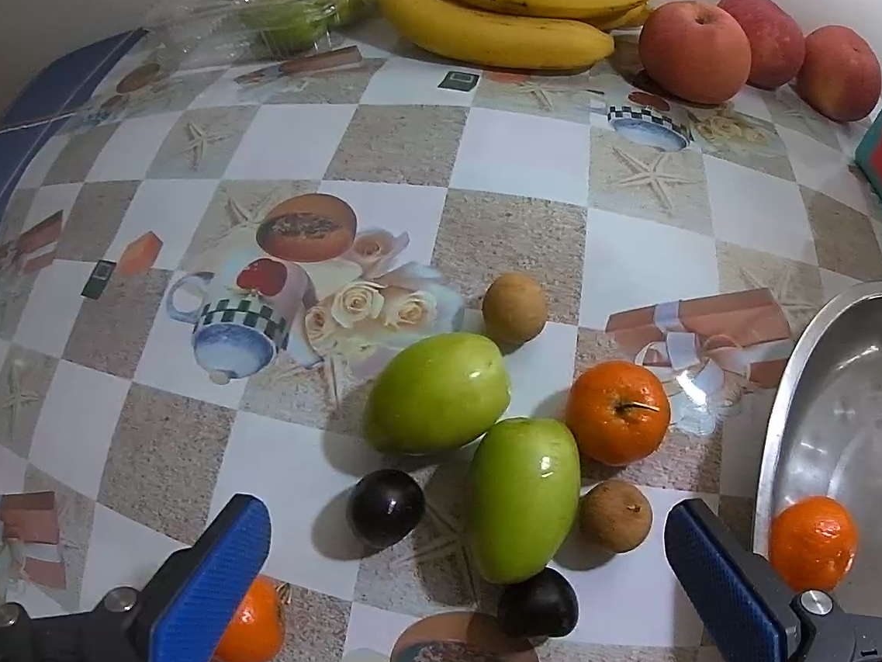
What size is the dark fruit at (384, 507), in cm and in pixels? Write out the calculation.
Real span ≈ 2.4 cm
Edges: (358, 481), (409, 532)
Span in the image = √((409 - 358)² + (532 - 481)²) = 72 px
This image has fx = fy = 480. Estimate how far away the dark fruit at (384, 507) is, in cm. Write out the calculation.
Depth = focal length × real span / span in the image = 480 × 2.4 / 72 = 16.0 cm
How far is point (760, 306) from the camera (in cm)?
19.4
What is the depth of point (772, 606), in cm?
6.2
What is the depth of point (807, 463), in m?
0.165
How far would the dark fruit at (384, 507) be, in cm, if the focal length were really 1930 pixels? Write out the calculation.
Depth = focal length × real span / span in the image = 1930 × 2.4 / 72 = 64.3 cm
